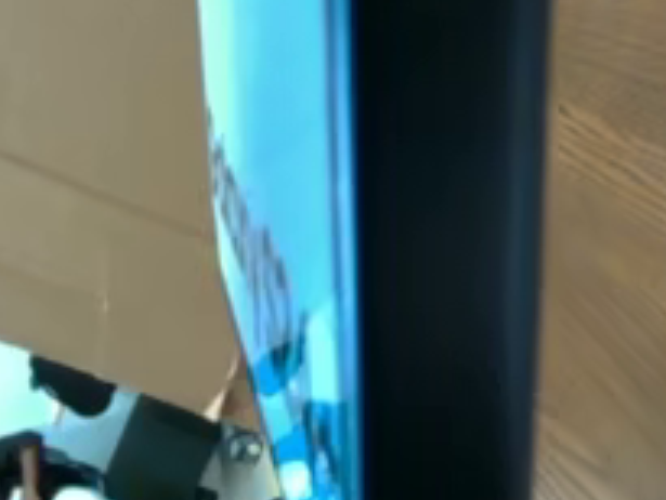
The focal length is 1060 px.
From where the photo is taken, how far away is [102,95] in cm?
84.2

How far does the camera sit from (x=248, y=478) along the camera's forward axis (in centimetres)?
378.3

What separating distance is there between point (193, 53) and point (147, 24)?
0.041 metres

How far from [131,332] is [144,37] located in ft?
0.795

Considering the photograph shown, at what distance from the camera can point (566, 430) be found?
0.613 metres

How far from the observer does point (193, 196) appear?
0.876 m

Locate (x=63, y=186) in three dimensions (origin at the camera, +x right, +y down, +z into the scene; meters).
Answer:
(-0.215, -0.049, 0.853)

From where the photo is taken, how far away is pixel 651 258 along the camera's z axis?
0.603m

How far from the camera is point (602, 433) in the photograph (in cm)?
58.1

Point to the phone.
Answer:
(401, 193)

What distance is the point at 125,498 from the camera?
3.703 metres

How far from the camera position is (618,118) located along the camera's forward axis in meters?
0.694

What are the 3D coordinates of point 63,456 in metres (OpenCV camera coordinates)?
(-0.982, 0.757, 3.807)
